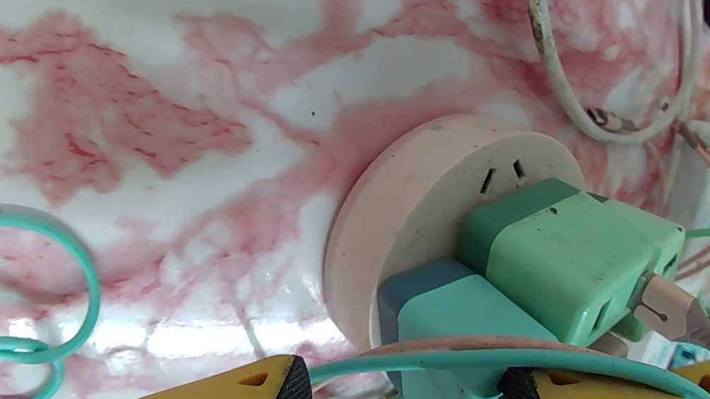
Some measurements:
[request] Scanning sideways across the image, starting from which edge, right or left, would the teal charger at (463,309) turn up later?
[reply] left
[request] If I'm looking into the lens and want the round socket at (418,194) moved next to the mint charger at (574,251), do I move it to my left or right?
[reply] left
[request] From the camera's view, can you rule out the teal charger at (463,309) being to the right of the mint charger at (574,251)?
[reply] yes
